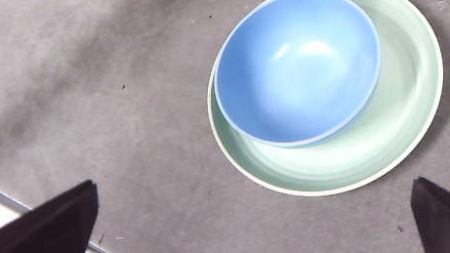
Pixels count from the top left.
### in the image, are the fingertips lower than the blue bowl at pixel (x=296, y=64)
yes

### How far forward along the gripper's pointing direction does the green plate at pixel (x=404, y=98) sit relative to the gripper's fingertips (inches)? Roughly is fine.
9 in

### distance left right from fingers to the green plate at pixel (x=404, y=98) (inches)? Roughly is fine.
right by 5 in

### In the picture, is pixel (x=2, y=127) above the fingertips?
yes

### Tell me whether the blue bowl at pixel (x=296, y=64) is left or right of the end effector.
right

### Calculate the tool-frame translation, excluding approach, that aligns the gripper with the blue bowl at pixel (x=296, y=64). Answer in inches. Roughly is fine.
right by 2 in, down by 2 in

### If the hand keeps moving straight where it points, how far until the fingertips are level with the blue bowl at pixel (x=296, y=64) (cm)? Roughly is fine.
29 cm

